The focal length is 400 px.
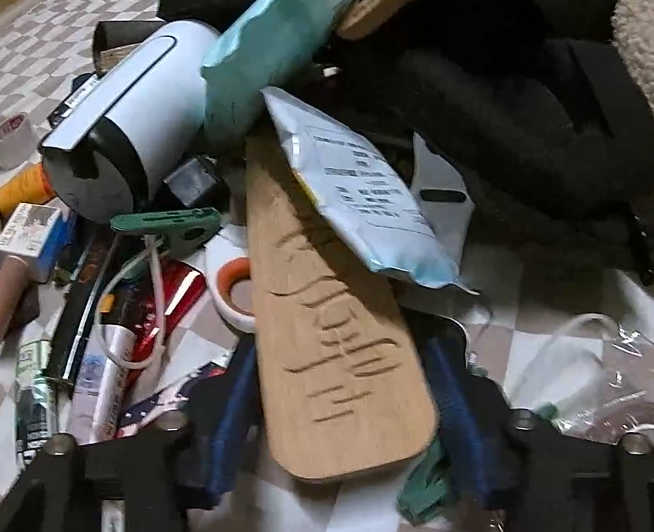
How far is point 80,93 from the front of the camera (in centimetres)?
26.4

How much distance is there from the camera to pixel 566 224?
0.11m

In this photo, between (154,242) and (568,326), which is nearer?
(568,326)

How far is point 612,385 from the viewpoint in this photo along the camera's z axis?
0.12 m

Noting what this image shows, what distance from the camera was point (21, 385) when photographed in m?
0.13

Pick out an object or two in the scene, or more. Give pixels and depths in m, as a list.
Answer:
- printed pouch (363, 191): 0.127 m
- carved wooden paddle (337, 347): 0.107 m

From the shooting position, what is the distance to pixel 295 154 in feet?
0.41

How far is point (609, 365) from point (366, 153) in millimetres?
127

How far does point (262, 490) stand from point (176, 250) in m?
0.10

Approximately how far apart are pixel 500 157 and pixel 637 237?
56mm

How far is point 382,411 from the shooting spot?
94mm

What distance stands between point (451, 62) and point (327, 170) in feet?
0.21

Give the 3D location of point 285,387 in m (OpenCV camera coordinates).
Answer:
(-0.011, 0.032, 0.102)

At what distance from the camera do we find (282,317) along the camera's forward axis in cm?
11.6

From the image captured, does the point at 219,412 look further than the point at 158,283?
No

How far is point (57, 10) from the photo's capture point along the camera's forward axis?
17.43 inches

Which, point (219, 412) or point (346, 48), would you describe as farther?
point (346, 48)

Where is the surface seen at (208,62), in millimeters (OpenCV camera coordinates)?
(-43, -71, 125)
